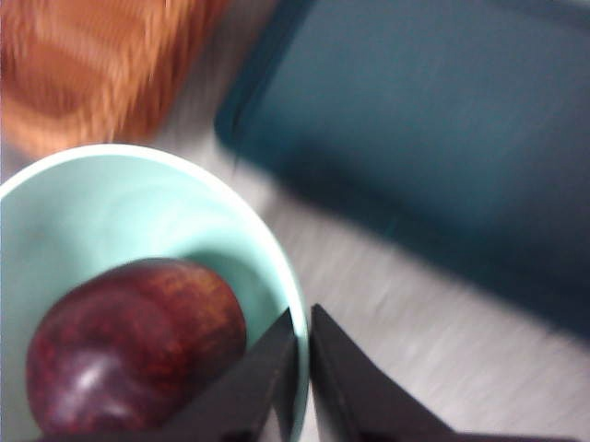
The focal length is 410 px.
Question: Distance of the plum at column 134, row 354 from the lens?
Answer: 11.2 cm

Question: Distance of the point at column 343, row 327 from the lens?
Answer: 22.1 cm

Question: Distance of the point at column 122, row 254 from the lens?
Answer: 16.6 cm

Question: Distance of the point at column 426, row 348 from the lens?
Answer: 20.9 cm

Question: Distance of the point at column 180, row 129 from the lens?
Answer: 27.4 cm

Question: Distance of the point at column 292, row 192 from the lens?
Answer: 24.1 cm

